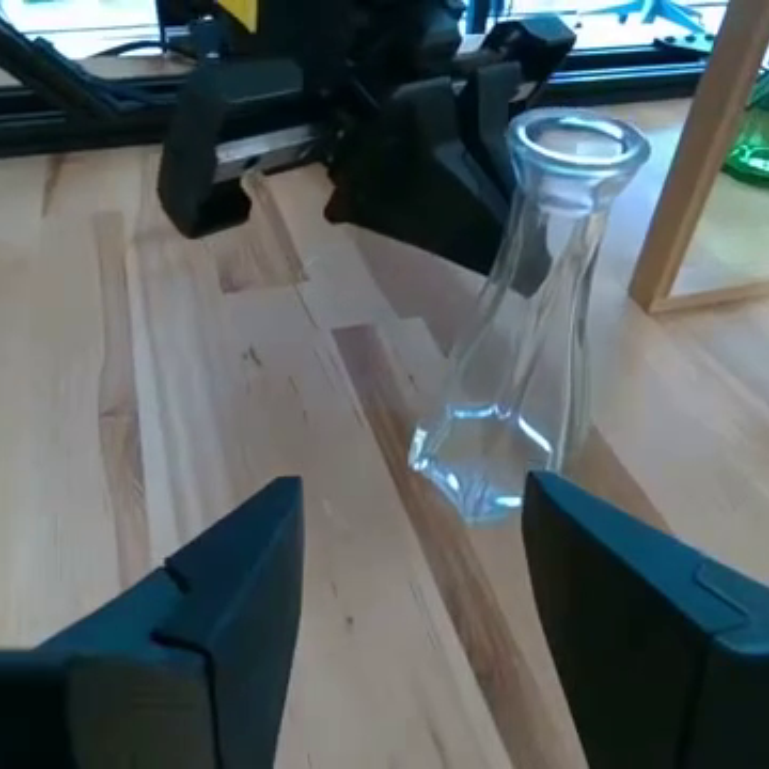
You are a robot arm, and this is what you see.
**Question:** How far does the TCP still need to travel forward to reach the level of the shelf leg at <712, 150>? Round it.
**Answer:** 8 inches

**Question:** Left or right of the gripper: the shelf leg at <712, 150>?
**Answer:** right

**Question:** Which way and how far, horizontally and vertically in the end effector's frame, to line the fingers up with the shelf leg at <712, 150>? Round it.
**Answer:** right by 5 inches, up by 2 inches

